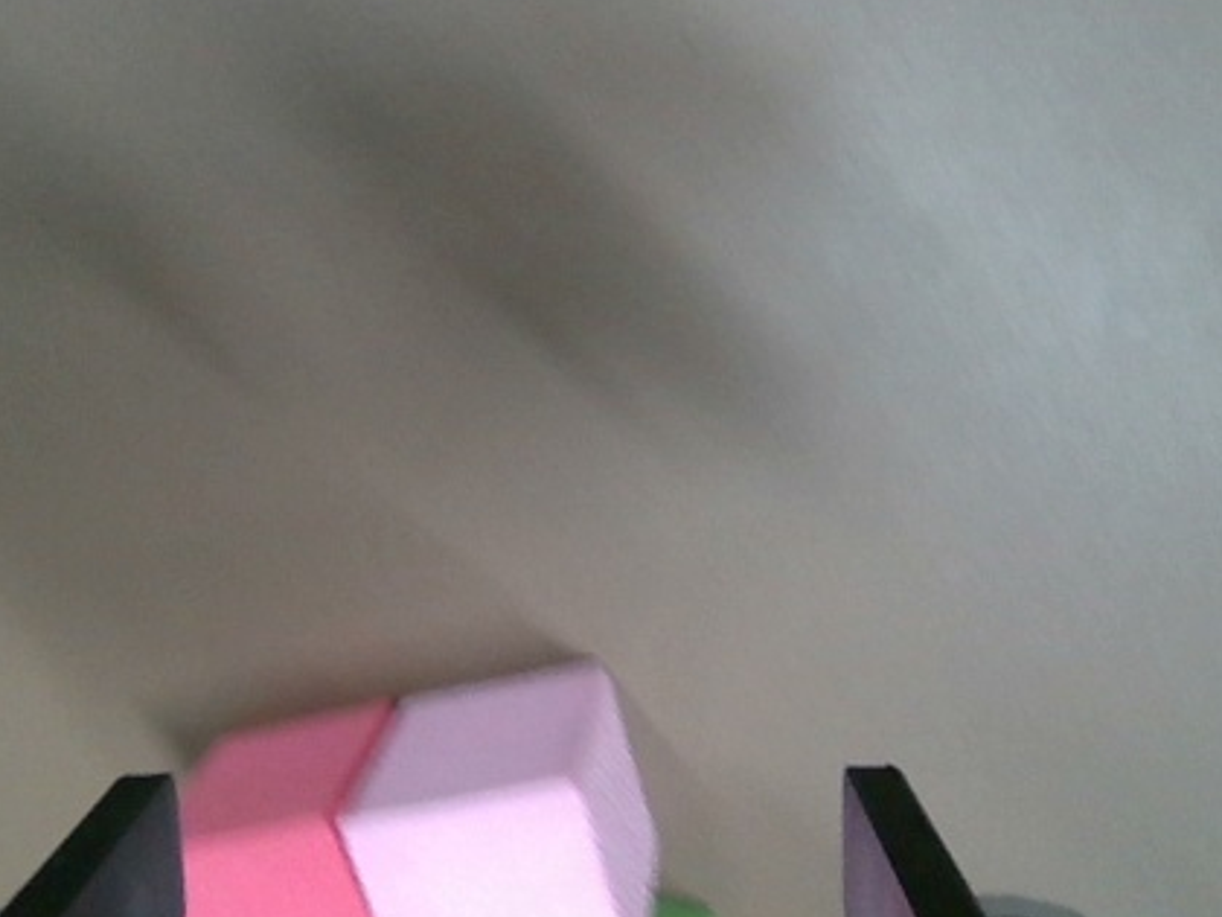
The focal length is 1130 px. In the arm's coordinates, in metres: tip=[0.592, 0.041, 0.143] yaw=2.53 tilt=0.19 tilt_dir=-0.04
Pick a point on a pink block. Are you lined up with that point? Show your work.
Pink block: pixel (496, 825)
Spot straight below the gripper: (631, 480)
Offset right in the picture ≈ -0.027 m
Offset up in the picture ≈ -0.071 m
Picture right, in the arm's axes = (cos(yaw), sin(yaw)) = (cos(2.53), sin(2.53)) = (-0.819, 0.574)
Picture up, in the arm's axes = (-sin(yaw), cos(yaw)) = (-0.574, -0.819)
Move = offset right × picture right + offset up × picture up = -0.027 × (-0.819, 0.574) + (-0.071) × (-0.574, -0.819) = (0.063, 0.043) m
New position = tip + move = (0.592, 0.041) + (0.063, 0.043) = (0.655, 0.084) m
Distance to move = √(0.063² + 0.043²) = 0.076 m
Lined up (within 0.02 m)? 0.076 ≥ 0.02, so no
